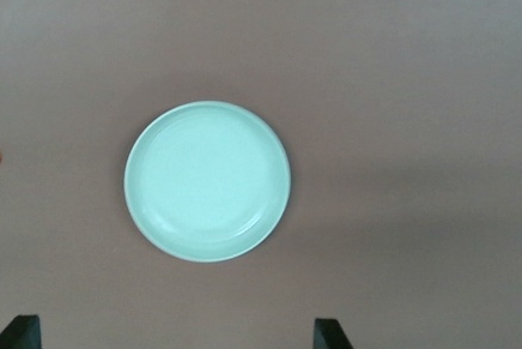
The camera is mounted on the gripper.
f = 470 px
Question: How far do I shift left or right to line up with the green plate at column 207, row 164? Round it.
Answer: From here, 1 cm to the right.

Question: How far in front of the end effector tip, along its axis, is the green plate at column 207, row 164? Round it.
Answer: About 41 cm, forward only.

